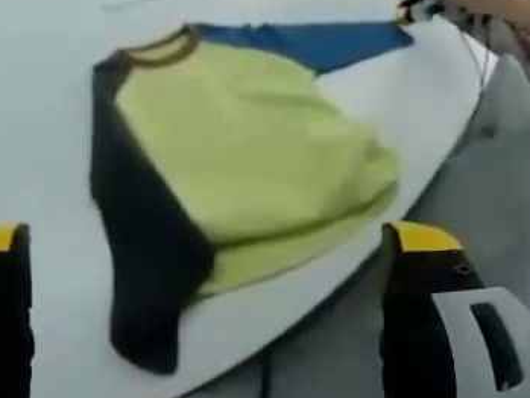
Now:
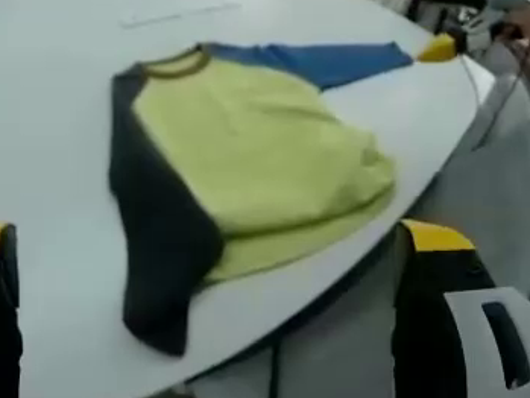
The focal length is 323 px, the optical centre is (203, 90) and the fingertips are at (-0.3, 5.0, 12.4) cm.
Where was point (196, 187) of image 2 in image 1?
[183, 191]
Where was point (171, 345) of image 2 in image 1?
[160, 363]
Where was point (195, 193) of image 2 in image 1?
[181, 198]
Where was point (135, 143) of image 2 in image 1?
[118, 142]
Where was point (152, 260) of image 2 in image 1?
[137, 274]
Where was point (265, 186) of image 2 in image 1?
[257, 186]
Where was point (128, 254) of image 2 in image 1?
[113, 266]
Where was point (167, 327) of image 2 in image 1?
[156, 345]
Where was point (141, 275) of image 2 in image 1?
[127, 290]
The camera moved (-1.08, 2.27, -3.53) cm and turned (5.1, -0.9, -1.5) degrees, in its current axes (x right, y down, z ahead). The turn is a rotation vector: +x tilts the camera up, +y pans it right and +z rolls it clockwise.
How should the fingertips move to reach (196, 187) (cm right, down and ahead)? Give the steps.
In image 1: (183, 191)
Lens distortion: small
Corrected for the turn = (183, 191) rotated by (-5.1, 0.9, 1.5) degrees = (184, 223)
Disparity in y = 223 − 187 = 36 px
Pixels from centre = 223 − 90 = 133 px
Depth = (focal length × move down − pixels from centre × move ahead) ÷ disparity = (323 × 2.27 − 133 × (-3.53)) ÷ 36 = (733.21 − (-469.49)) ÷ 36 = 1202.7 ÷ 36 = 33.4 cm
Right of the camera ≈ -0.7 cm
Down from the camera ≈ 10.4 cm
From the fingertips = (right, down, depth) − fingertips = (-0.7, 10.4, 33.4) − (-0.3, 5.0, 12.4) = (-0.4, 5.4, 21.0) cm
Is that point where the fingertips would close? no
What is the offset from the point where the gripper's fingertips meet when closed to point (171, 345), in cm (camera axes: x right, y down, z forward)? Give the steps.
In image 1: (160, 363)
Lens distortion: too large to triangulate
Depth by eye ≈ 20.4 cm
Right of the camera ≈ -2.7 cm
Down from the camera ≈ 21.1 cm
From the fingertips = (right, down, depth) − fingertips = (-2.7, 21.1, 20.4) − (-0.3, 5.0, 12.4) = (-2.4, 16.1, 8.0) cm
Is that point where the fingertips would close? no
